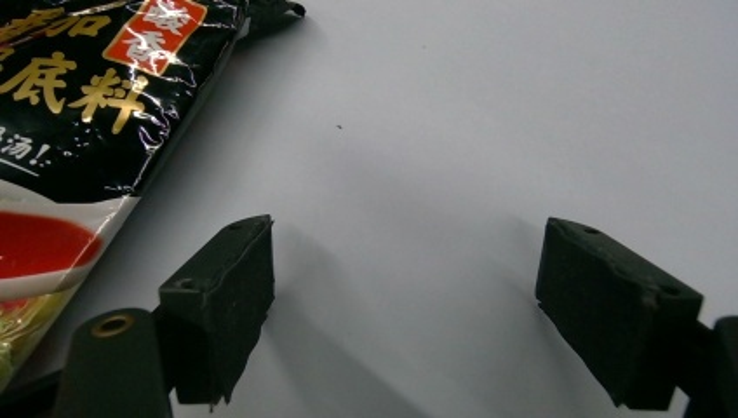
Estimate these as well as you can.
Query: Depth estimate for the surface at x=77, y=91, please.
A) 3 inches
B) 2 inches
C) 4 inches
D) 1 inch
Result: C)
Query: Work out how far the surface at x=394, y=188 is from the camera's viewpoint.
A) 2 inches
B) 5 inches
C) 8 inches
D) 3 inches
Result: B)
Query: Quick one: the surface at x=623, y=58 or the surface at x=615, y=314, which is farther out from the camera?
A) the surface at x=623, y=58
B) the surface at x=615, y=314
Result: A)
